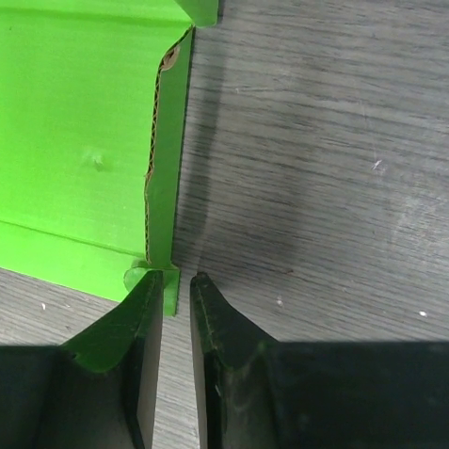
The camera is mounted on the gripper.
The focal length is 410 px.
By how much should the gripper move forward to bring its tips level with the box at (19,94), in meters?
0.046

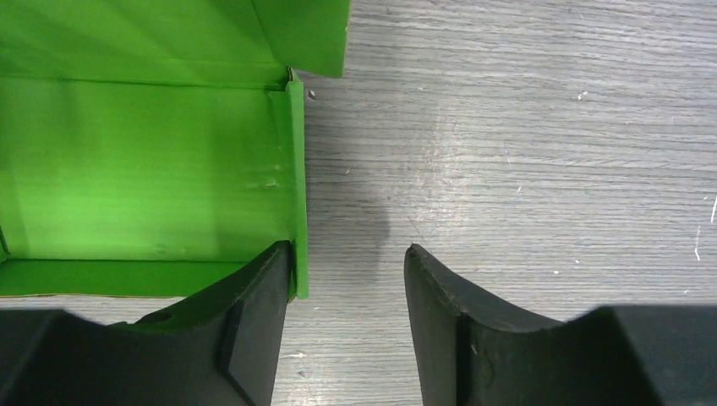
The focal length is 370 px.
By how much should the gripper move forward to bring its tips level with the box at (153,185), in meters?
0.019

